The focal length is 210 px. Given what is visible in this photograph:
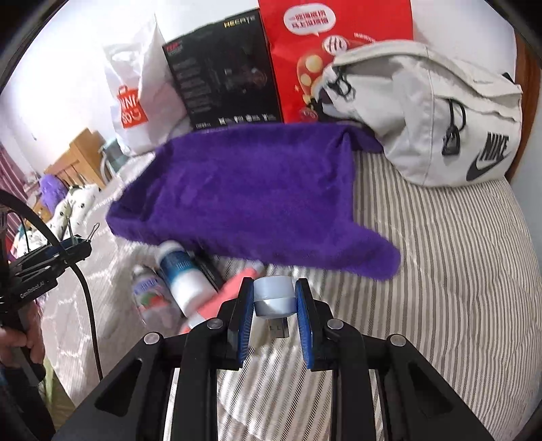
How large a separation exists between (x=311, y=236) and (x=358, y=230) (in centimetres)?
5.8

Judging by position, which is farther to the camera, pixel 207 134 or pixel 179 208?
pixel 207 134

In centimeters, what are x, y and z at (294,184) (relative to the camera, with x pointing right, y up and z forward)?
(2.3, 5.7, 25.1)

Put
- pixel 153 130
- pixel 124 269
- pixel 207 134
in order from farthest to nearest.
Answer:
pixel 153 130, pixel 207 134, pixel 124 269

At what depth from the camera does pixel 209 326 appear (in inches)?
2.87

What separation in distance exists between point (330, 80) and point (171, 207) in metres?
0.284

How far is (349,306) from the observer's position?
0.164m

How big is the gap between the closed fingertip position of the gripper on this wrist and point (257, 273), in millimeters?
67

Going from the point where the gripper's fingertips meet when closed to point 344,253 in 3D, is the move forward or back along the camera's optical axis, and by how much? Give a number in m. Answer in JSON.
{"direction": "forward", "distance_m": 0.024}

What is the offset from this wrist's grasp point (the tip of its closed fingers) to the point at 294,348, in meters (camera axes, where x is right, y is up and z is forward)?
(0.015, -0.060, 0.023)

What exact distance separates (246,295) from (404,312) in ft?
0.470

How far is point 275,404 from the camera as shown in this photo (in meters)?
0.124

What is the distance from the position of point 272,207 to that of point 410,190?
0.589 feet

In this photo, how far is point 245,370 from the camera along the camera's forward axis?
146 mm

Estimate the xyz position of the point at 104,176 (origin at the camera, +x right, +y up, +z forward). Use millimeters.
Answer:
(-509, 162, 452)

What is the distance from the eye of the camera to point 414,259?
17.4 cm

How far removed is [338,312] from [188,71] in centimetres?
46.1

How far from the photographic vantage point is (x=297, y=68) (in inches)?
9.76

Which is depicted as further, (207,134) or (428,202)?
(207,134)

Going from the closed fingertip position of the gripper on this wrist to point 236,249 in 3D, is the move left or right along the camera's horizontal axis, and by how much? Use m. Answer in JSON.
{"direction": "left", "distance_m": 0.037}

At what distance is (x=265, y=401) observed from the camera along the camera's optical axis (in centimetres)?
12.7

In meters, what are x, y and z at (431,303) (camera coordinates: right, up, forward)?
(0.144, -0.067, 0.144)

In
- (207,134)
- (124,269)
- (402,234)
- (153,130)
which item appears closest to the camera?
(402,234)

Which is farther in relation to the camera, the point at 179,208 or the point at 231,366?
the point at 179,208

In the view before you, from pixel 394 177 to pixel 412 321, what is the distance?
0.601 feet

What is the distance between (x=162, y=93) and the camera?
1.033 feet

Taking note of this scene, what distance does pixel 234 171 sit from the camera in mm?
292
